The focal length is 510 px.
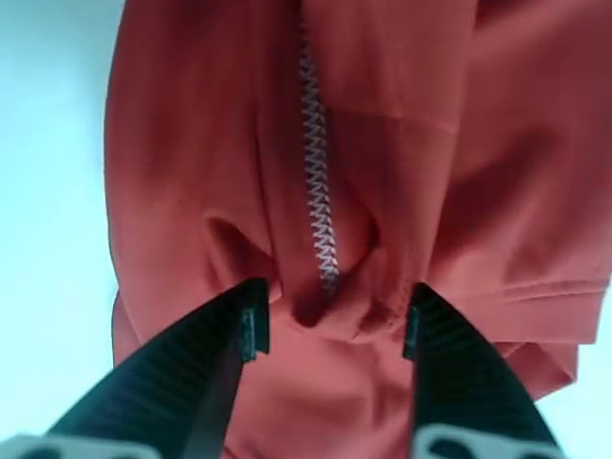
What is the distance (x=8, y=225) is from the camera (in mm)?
164

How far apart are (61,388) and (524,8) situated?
20.0 centimetres

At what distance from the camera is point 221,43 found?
13.4 cm

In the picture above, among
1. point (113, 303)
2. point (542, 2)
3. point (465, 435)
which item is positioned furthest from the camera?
point (113, 303)

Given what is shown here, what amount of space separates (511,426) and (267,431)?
12.1 cm

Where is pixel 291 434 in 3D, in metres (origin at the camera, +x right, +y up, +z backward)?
(-0.005, -0.075, -0.187)

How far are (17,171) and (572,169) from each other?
16.4 centimetres

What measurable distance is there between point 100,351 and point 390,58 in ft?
0.474

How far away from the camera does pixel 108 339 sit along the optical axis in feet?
0.611

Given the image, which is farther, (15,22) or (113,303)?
(113,303)

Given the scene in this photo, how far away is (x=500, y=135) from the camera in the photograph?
14.6 cm

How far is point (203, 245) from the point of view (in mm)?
152

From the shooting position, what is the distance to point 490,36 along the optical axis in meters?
0.135

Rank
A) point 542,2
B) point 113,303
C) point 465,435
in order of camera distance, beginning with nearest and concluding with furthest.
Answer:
point 465,435 → point 542,2 → point 113,303

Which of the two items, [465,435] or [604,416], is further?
[604,416]

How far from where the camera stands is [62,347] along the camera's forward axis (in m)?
0.187

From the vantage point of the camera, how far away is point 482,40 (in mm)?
135

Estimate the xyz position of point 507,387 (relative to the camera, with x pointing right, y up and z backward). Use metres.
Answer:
(0.036, -0.028, -0.091)

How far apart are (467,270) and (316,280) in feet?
0.144

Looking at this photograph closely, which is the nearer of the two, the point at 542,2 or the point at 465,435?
the point at 465,435

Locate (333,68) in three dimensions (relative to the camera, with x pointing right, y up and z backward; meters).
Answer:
(0.007, 0.041, -0.130)

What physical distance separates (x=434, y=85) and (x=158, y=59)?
7.2 cm

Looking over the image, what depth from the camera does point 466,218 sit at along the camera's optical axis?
148mm
